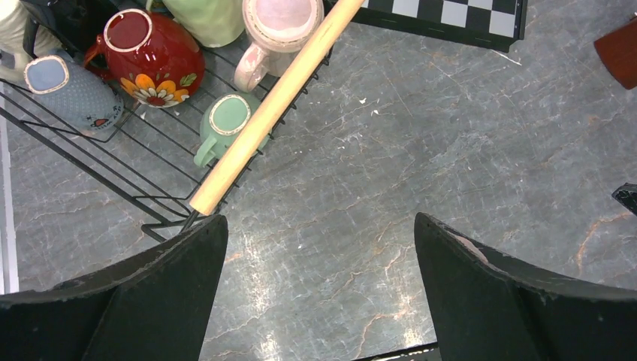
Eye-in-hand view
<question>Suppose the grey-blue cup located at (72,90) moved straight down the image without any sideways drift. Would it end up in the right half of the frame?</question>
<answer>No</answer>
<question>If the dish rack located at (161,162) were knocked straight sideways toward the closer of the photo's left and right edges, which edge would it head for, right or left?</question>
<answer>Left</answer>
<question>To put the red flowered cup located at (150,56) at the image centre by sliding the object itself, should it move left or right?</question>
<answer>Right</answer>
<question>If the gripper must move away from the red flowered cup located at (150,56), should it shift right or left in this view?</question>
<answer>Right</answer>
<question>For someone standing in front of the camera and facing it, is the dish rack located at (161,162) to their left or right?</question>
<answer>Right</answer>
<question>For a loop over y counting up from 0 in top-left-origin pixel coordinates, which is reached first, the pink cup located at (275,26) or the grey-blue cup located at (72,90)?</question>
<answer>The pink cup</answer>
